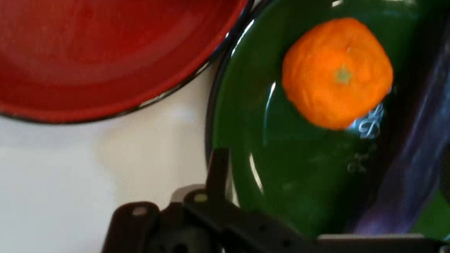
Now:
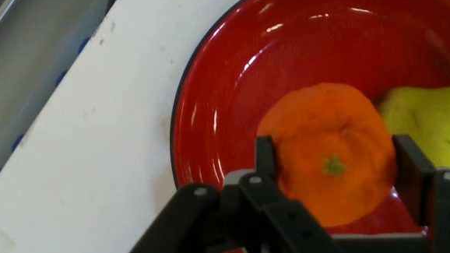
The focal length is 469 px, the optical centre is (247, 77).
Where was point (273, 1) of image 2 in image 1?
out of view
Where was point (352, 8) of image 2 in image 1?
out of view
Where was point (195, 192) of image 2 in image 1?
on the gripper
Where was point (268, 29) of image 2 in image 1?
out of view
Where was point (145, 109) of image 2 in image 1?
out of view
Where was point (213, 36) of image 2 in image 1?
out of view
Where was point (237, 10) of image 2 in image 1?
out of view
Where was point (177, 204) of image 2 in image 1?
on the gripper
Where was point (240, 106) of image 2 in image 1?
out of view
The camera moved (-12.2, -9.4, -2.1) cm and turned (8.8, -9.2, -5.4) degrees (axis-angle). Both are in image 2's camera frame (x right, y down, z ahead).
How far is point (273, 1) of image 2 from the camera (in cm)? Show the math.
Match in image 1: out of view, so can't triangulate
Estimated depth ≈ 36.1 cm
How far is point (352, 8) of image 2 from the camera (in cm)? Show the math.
Match in image 1: out of view, so can't triangulate
Estimated depth ≈ 36.7 cm
